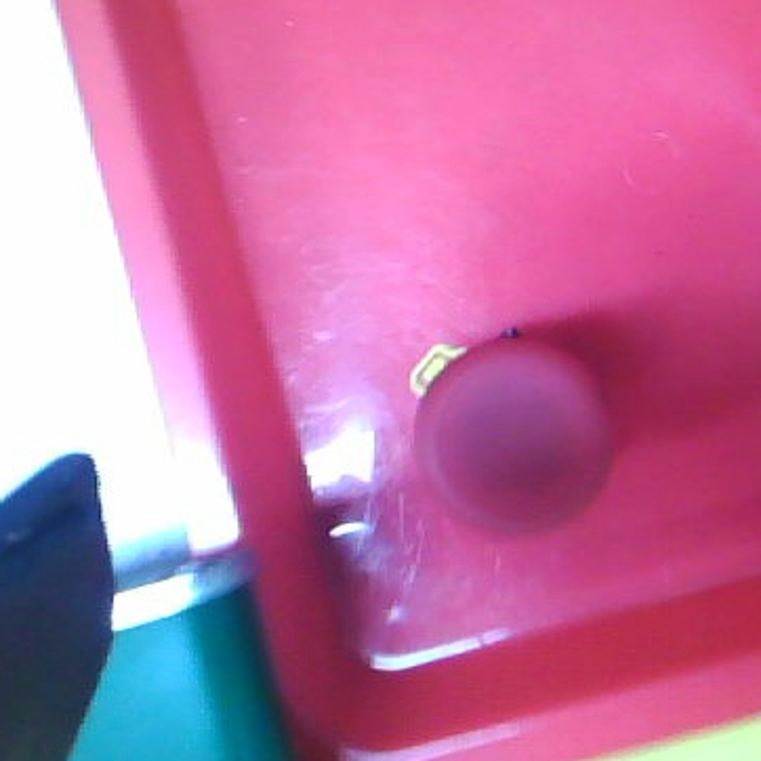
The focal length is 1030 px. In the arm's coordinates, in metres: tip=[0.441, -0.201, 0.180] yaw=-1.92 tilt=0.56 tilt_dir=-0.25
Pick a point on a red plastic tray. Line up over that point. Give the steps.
Red plastic tray: at (705, 74)
Where the gripper would land: (493, 491)
Error right in the picture ≈ 0.057 m
Error up in the picture ≈ 0.104 m
Picture right, in the arm's axes = (cos(yaw), sin(yaw)) = (cos(-1.92), sin(-1.92)) = (-0.342, -0.940)
Picture up, in the arm's axes = (-sin(yaw), cos(yaw)) = (0.940, -0.342)
Move = error right · picture right + error up · picture up = 0.057 · (-0.342, -0.940) + 0.104 · (0.940, -0.342) = (0.078, -0.089) m
Goal = tip + move = (0.441, -0.201) + (0.078, -0.089) = (0.519, -0.290) m
Length of the move = √(0.078² + (-0.089)²) = 0.118 m
Lined up already (within 0.02 m)? 0.118 ≥ 0.02, so no
